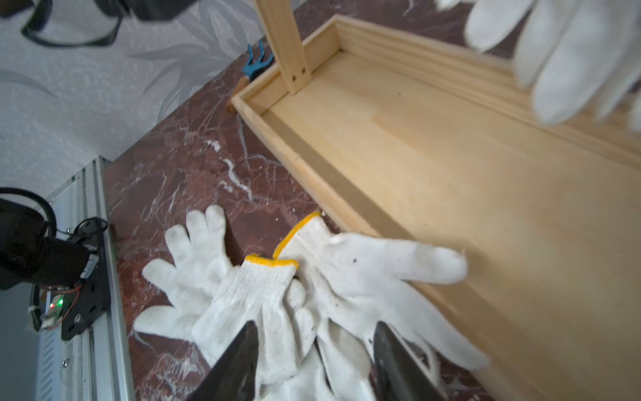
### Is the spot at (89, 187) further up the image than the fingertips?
Yes

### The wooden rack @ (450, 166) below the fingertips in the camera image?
No

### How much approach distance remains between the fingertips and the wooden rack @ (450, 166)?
About 18.2cm

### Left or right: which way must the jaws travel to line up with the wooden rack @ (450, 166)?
Right

